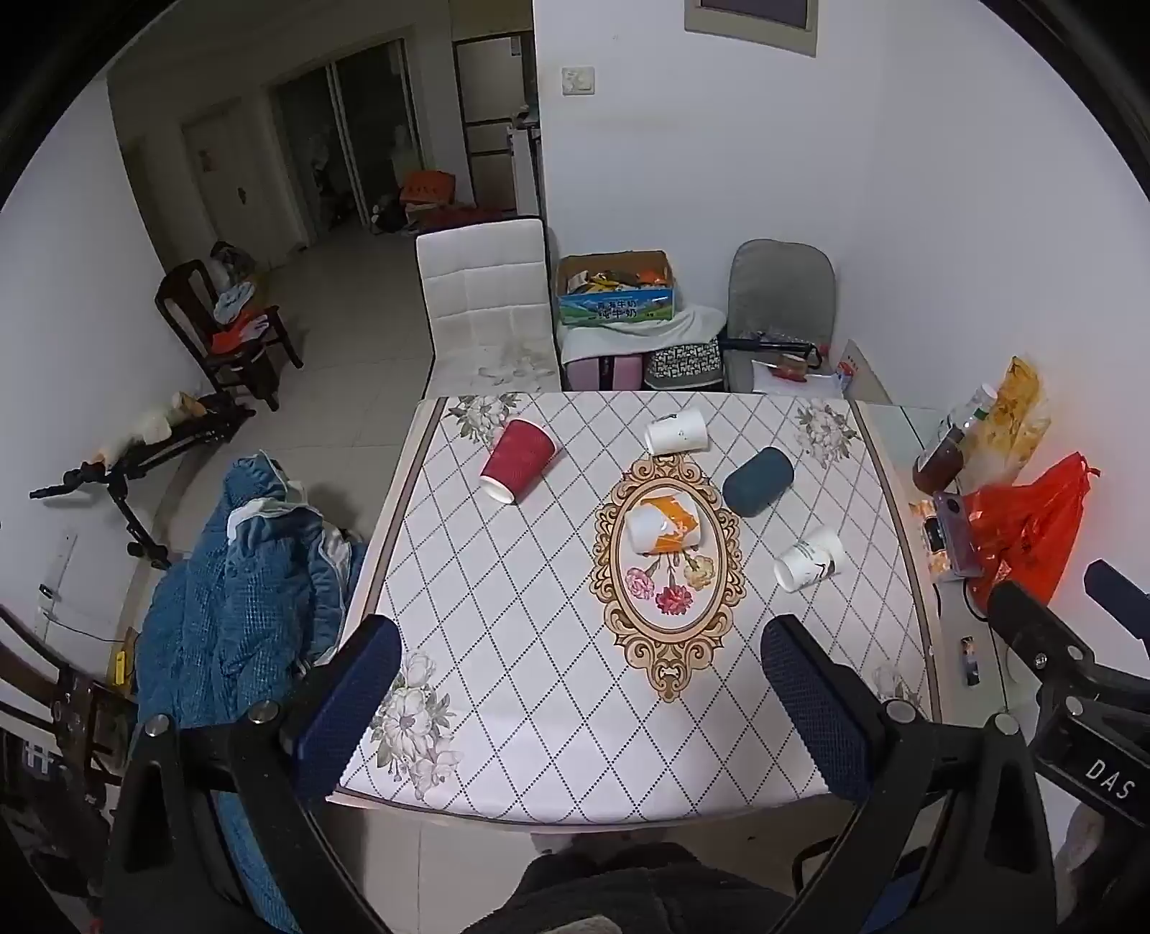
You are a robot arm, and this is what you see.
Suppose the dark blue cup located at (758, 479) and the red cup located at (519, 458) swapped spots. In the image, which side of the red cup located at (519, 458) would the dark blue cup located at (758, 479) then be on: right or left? Left.
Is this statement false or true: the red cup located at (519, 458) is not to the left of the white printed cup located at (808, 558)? False.
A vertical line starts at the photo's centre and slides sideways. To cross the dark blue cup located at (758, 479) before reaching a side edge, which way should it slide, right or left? Right.
